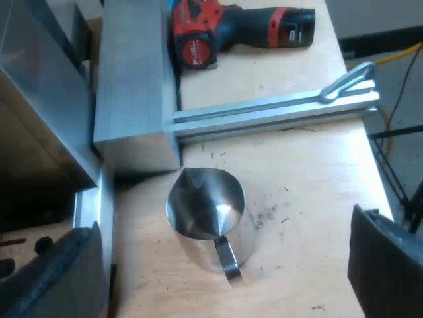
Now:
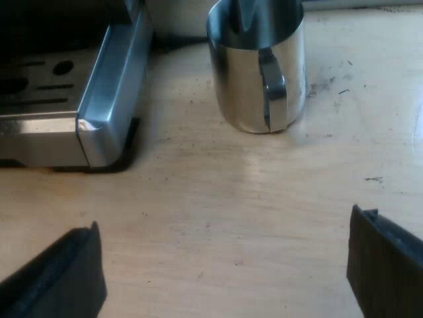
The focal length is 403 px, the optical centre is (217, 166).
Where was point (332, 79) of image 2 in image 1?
[274, 207]
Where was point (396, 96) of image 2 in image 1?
[327, 221]
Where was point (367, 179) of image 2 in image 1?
[313, 308]
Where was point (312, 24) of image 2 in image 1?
[250, 149]
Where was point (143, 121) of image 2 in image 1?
[119, 267]
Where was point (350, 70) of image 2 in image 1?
[287, 197]
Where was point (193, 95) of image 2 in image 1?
[160, 233]
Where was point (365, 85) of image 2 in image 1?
[301, 212]
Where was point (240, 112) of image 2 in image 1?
[204, 262]
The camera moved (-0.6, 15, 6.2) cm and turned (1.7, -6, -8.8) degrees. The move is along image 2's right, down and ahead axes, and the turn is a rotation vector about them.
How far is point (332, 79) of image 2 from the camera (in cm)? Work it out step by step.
Same point in image 1: (274, 207)
Lens distortion: small
With the camera's turn undone = (274, 207) rotated by (-1.7, 6, 8.8) degrees = (310, 232)
Shift in y = 232 - 79 = 153 px
Pixels from centre = 232 - 166 = 66 px
Depth = (focal length × move down - pixels from centre × move ahead) / shift = (403 × 15 - 66 × 6.2) / 153 = (6045 - 409.2) / 153 = 5635.8 / 153 = 36.8 cm
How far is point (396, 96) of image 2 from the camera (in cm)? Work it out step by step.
Same point in image 1: (327, 221)
Lens distortion: small
With the camera's turn undone = (327, 221) rotated by (-1.7, 6, 8.8) degrees = (363, 255)
Shift in y = 255 - 96 = 159 px
Pixels from centre = 255 - 166 = 89 px
Depth = (focal length × move down - pixels from centre × move ahead) / shift = (403 × 15 - 89 × 6.2) / 159 = (6045 - 551.8) / 159 = 5493.2 / 159 = 34.5 cm
